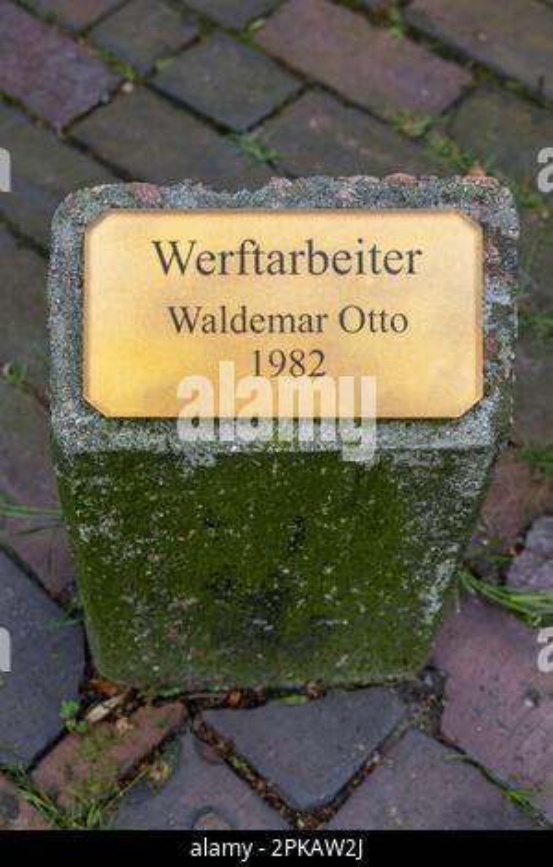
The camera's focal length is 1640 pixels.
How far does the surface at (535,482) sit from the brass plaque at pixel (282,308)? Reply in plain English.
=> Around 38.3 cm, point to point.
Between the surface at (0,355) and the brass plaque at pixel (282,308), which is at greater depth? Reply in plain English.
=> Farther: the surface at (0,355)
If I'm looking through this camera, how far away is the surface at (327,386)? Reply in plain English.
=> Close to 79.2 cm.
Depth reading at the stone base at pixel (271,508)? Reply in plain English.
=> 83.8 cm or so.
How far apart are the stone base at pixel (271,508) and the surface at (327,386) in real space, point to point? Reply in plain English.
=> Estimated: 8.1 cm.
Quick one: the surface at (242,460) or the surface at (535,482), which is farther out from the camera? Reply in plain English.
=> That would be the surface at (535,482).
